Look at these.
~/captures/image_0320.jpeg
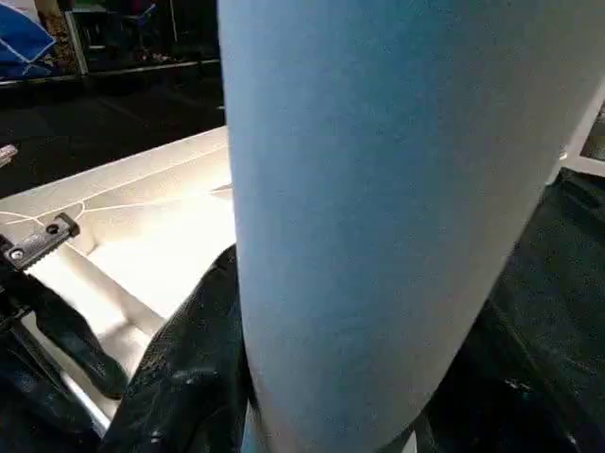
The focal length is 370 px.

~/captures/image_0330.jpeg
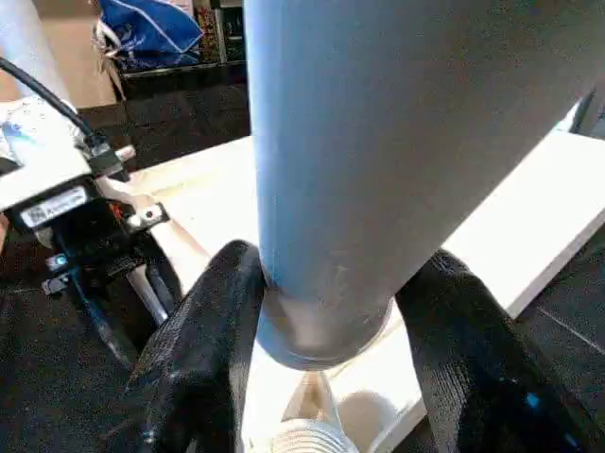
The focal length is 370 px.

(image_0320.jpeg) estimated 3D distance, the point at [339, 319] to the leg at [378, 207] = 2 cm
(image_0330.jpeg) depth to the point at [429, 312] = 8 cm
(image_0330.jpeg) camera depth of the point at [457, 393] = 7 cm
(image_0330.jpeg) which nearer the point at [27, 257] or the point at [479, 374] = The point at [479, 374]
